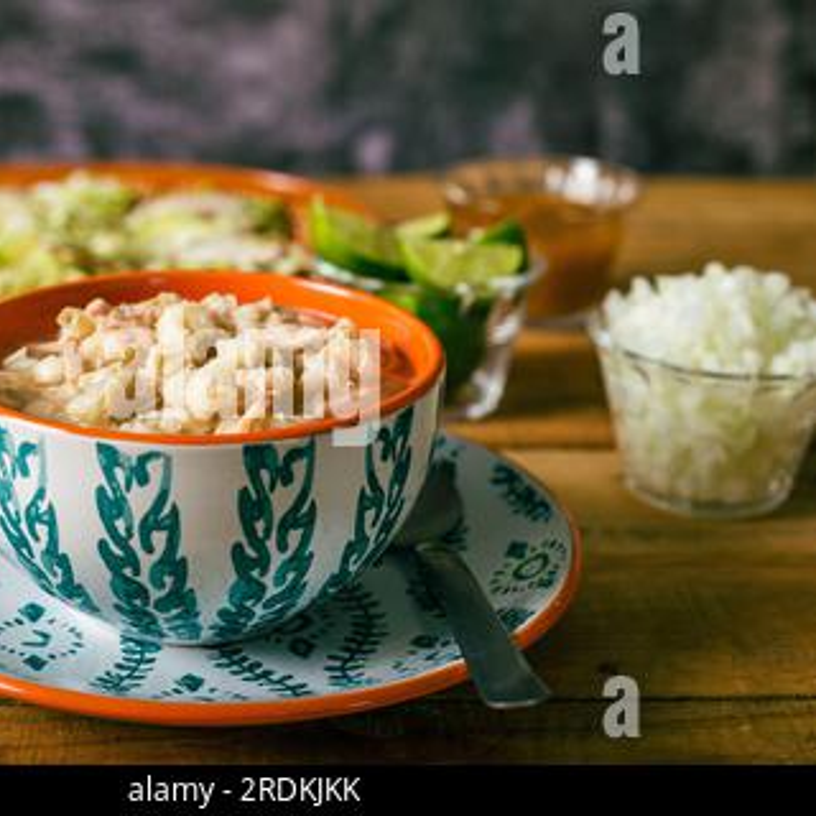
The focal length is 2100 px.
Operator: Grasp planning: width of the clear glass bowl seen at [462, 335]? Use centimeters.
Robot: It's about 7.8 cm across.
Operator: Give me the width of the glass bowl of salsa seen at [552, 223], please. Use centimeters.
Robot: roughly 7.4 cm
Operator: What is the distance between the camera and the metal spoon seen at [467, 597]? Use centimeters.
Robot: About 57.3 cm from the camera.
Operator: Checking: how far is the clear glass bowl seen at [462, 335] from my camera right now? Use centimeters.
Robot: It's about 74.2 cm away.
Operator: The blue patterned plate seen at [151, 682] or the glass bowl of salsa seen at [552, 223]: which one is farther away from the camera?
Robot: I'd go with the glass bowl of salsa.
